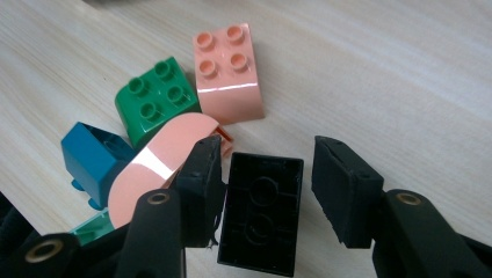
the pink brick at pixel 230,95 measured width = 1.2 inches
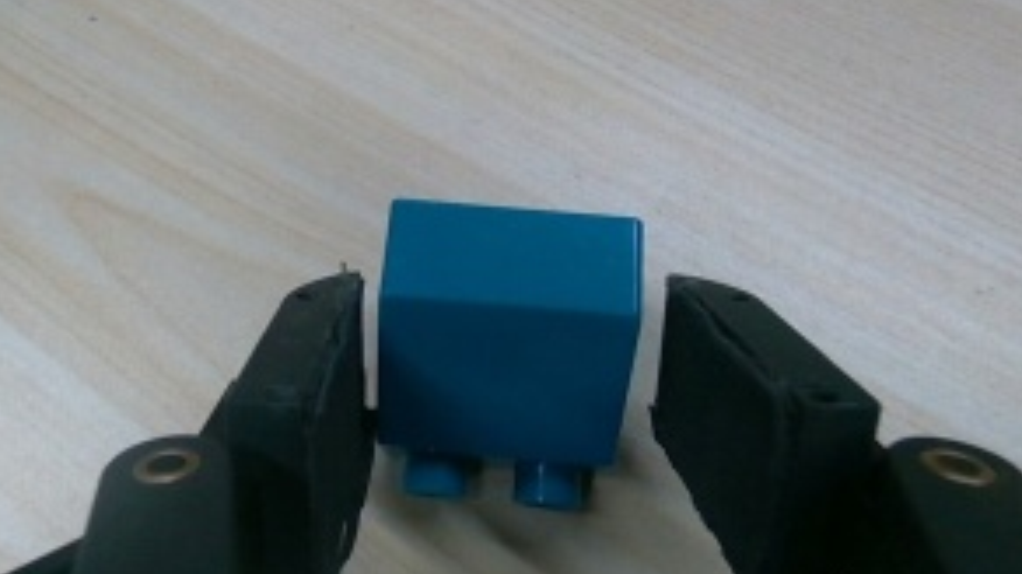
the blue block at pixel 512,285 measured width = 1.1 inches
